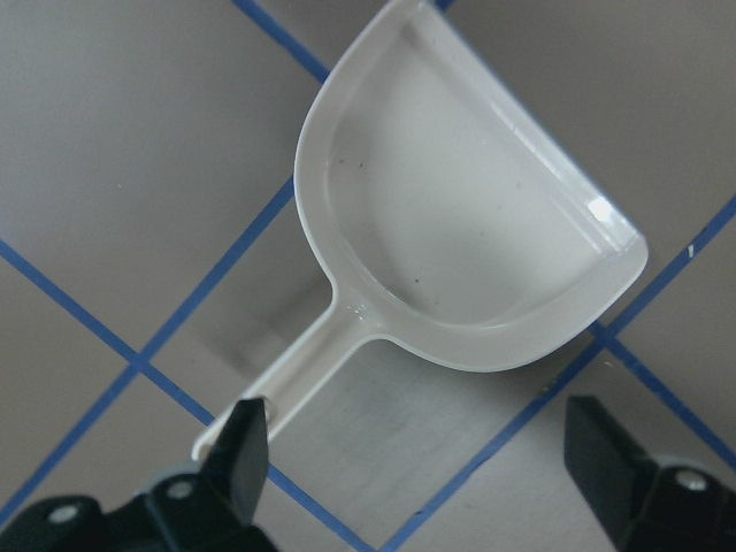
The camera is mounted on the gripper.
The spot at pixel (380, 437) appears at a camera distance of 39.8 centimeters.
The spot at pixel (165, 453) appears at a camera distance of 40.1 centimeters.
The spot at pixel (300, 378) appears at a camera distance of 33.3 centimeters.
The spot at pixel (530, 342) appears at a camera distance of 37.7 centimeters.
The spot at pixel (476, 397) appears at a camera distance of 39.3 centimeters.
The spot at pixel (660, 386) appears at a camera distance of 39.2 centimeters.
